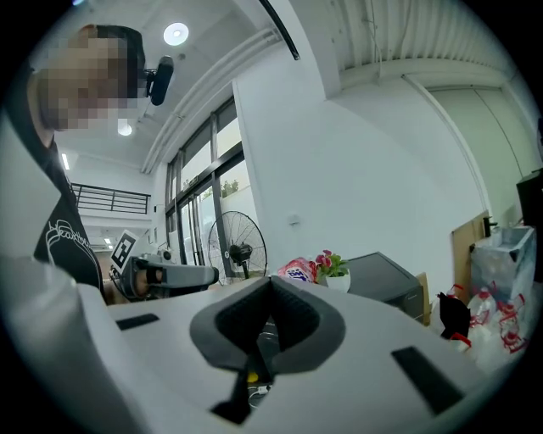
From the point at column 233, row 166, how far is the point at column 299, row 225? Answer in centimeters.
about 161 cm
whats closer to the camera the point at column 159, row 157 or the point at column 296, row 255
the point at column 296, row 255
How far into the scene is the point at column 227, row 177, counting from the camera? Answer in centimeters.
about 217 cm
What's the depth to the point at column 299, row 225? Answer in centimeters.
about 117 cm
